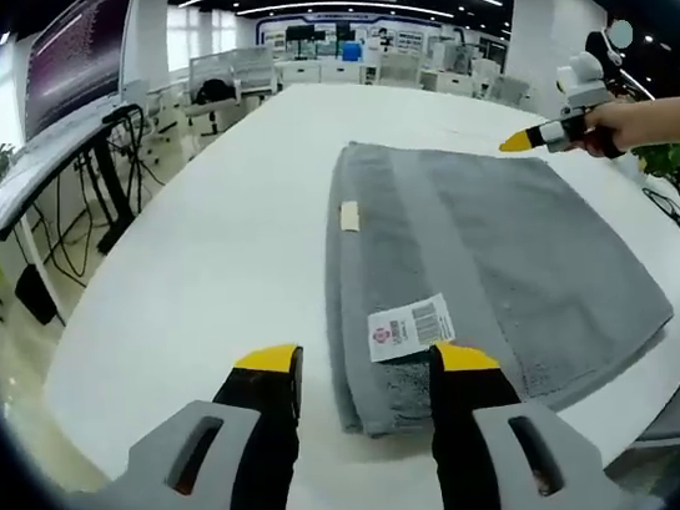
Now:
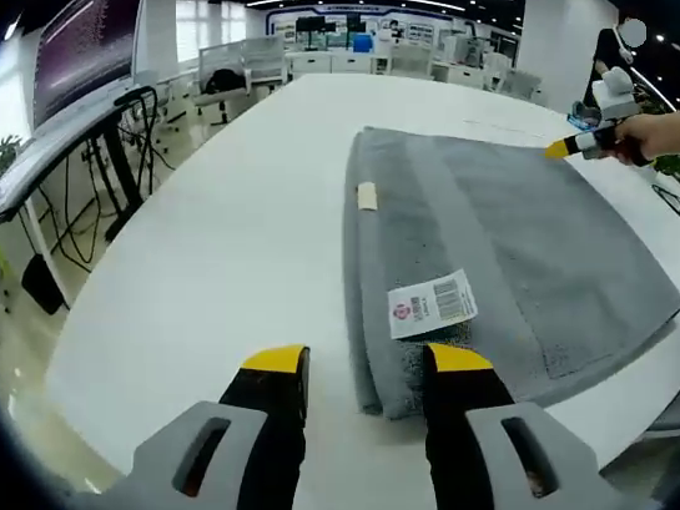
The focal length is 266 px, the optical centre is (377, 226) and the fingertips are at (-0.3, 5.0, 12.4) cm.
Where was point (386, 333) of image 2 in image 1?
[366, 356]
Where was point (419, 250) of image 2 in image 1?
[400, 271]
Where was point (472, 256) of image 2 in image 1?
[452, 276]
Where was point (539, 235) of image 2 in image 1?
[523, 250]
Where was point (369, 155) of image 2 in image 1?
[353, 172]
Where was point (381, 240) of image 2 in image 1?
[362, 261]
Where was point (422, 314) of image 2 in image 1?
[400, 338]
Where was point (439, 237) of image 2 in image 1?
[420, 258]
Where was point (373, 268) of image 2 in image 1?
[354, 290]
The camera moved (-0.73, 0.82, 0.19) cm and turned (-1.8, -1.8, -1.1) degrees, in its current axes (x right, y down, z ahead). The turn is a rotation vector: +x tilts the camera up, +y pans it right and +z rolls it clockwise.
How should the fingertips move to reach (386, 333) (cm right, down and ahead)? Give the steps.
Match in image 1: (366, 356)
Lens distortion: too large to triangulate
Depth ≈ 13.5 cm
Right of the camera ≈ 0.5 cm
Down from the camera ≈ 5.8 cm
Offset = (right, down, depth) - fingertips = (0.5, 5.8, 13.5) - (-0.3, 5.0, 12.4) = (0.8, 0.8, 1.1) cm
Is that point where the fingertips would close? maybe
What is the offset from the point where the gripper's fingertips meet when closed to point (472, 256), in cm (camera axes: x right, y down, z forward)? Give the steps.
Match in image 1: (452, 276)
Lens distortion: too large to triangulate
Depth ≈ 18.2 cm
Right of the camera ≈ 6.8 cm
Down from the camera ≈ 2.1 cm
Offset = (right, down, depth) - fingertips = (6.8, 2.1, 18.2) - (-0.3, 5.0, 12.4) = (7.1, -2.9, 5.8) cm
Is that point where the fingertips would close? no
